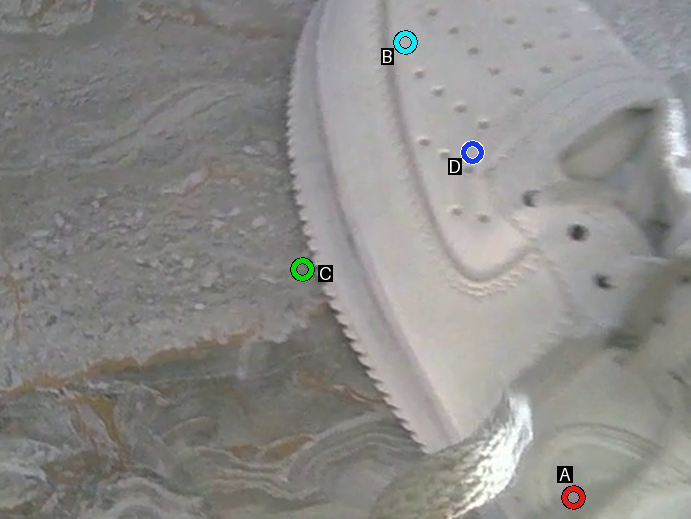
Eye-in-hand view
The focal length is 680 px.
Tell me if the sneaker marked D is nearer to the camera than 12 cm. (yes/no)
No.
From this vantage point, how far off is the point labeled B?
17.4 cm.
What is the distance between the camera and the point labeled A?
15.6 cm.
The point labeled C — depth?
21.2 cm.
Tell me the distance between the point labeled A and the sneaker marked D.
8.6 cm.
